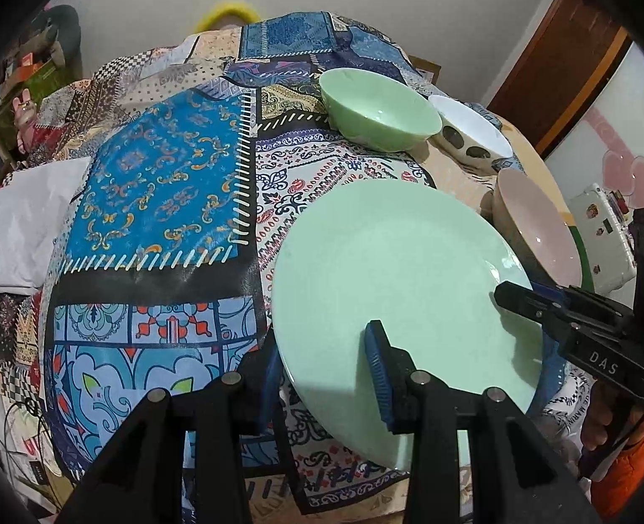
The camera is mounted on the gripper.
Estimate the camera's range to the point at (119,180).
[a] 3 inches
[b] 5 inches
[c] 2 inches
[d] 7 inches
d
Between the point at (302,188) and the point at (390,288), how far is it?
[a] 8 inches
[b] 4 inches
b
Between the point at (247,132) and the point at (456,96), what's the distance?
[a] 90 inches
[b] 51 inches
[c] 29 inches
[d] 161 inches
a
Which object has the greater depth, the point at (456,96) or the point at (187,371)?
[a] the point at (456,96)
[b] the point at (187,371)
a
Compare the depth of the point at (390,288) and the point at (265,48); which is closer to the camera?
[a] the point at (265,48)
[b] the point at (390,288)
b
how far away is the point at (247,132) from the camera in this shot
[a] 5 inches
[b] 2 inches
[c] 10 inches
c
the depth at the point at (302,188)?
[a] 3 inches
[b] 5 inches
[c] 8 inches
c
